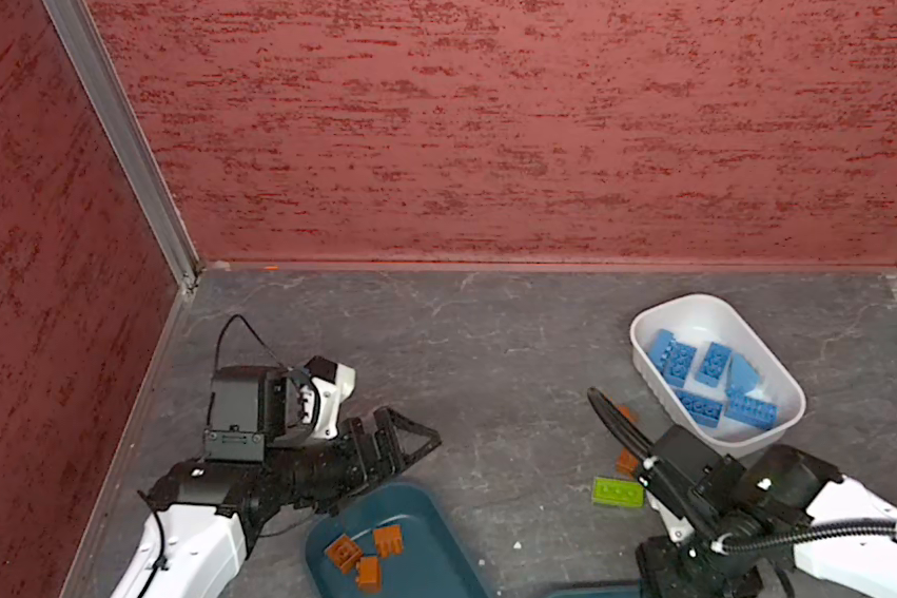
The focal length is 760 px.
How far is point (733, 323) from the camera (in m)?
1.114
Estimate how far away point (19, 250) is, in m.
0.864
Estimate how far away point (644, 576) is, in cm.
72.2
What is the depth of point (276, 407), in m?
0.668
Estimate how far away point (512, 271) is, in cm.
126.2
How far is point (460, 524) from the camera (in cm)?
95.8
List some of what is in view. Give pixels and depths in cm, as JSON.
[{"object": "orange small brick", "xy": [347, 555], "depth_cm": 90.4}, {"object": "blue long brick", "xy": [710, 368], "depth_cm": 109.9}, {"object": "blue slope brick", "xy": [741, 375], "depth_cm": 110.9}, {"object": "blue long brick", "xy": [674, 358], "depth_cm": 110.1}]
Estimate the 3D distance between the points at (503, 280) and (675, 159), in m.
0.328
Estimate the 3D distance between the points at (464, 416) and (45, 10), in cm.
71.8
